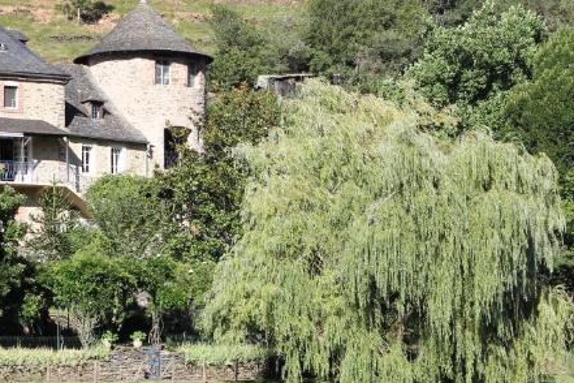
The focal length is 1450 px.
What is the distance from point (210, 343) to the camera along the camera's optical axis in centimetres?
5370

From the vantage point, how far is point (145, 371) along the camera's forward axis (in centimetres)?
4968

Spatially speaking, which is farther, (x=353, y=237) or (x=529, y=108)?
(x=529, y=108)

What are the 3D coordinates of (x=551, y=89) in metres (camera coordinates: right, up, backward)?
(11.63, 4.53, -65.67)

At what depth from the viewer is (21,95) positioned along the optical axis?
69.9m

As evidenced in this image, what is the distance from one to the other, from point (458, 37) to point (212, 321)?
1360 inches

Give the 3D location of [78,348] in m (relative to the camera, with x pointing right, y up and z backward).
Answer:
(-7.61, -5.75, -52.79)

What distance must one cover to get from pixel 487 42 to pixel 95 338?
1221 inches

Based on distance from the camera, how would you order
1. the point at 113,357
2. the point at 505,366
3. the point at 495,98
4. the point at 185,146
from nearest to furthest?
the point at 505,366 < the point at 113,357 < the point at 185,146 < the point at 495,98

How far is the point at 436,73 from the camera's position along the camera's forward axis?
252ft

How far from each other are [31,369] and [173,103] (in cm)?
2991

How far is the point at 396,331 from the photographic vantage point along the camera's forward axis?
41964 mm

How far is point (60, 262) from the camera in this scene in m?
53.8

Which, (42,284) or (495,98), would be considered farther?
(495,98)

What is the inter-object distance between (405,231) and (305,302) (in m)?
3.91

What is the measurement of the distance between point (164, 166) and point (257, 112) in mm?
16467

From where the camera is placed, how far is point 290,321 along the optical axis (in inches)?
1684

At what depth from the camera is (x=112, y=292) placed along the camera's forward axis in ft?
177

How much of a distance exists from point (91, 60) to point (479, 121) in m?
20.9

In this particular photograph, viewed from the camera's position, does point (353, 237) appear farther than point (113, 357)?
No

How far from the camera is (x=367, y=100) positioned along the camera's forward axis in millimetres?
48657

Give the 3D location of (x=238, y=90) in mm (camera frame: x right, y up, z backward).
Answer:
(-2051, 4302, -61994)

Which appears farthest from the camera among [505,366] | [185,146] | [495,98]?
[495,98]
